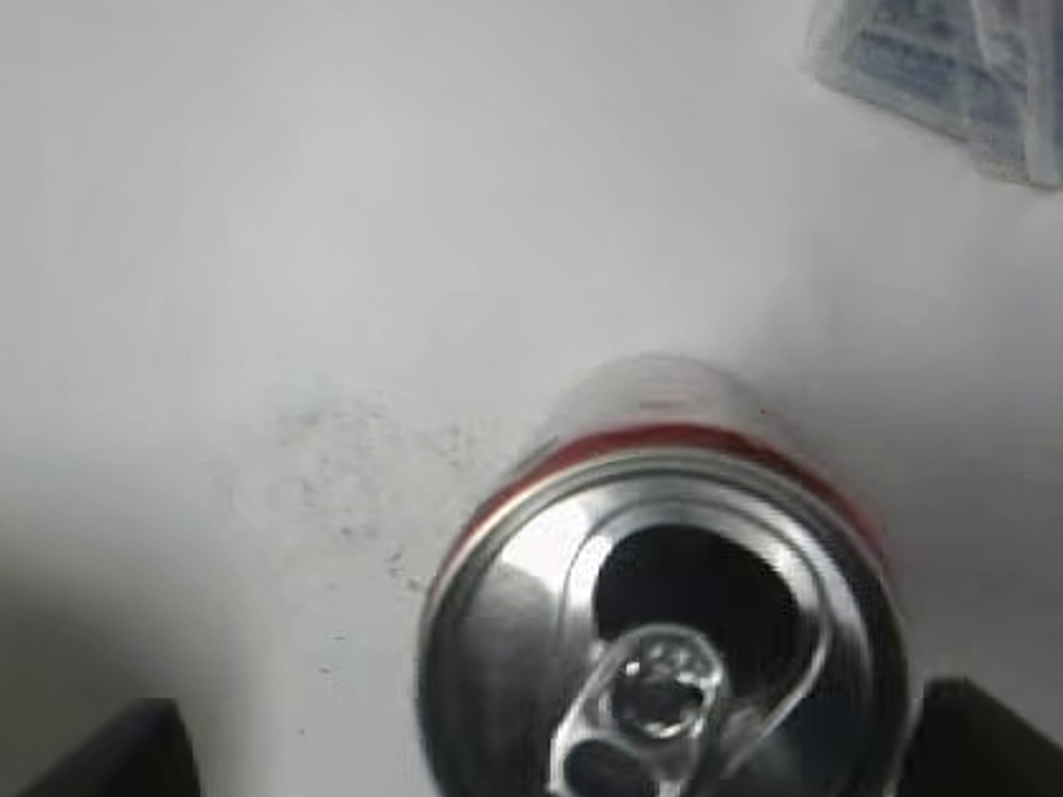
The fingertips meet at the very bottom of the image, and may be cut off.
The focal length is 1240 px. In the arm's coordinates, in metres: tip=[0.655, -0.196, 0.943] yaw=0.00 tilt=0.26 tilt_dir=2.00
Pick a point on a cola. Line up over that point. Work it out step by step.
Cola: at (665, 704)
Where the gripper would land: (563, 736)
Offset right in the image ≈ 0.012 m
Offset up in the image ≈ 0.004 m
Image right, in the arm's axes = (cos(yaw), sin(yaw)) = (cos(0.00), sin(0.00)) = (1.000, 0.000)
Image up, in the arm's axes = (-sin(yaw), cos(yaw)) = (0.000, 1.000)
Move = offset right · image right + offset up · image up = 0.012 · (1.000, 0.000) + 0.004 · (0.000, 1.000) = (0.012, 0.004) m
Target = tip + move = (0.655, -0.196) + (0.012, 0.004) = (0.667, -0.192) m
Distance to move = √(0.012² + 0.004²) = 0.013 m
Lined up to begin with (within 0.02 m)? 0.013 < 0.02, so yes
